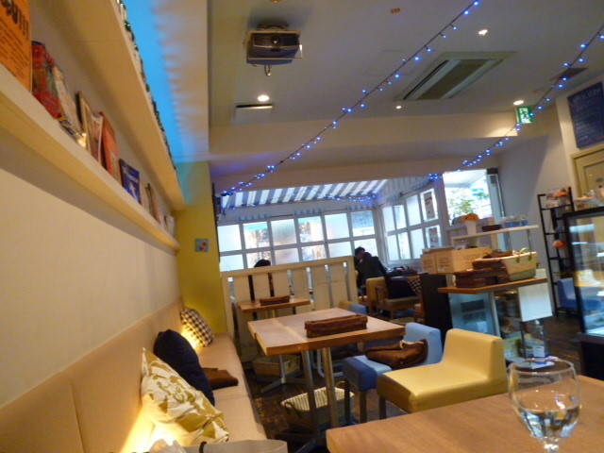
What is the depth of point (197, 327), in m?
3.810
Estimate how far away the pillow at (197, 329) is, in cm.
387.0
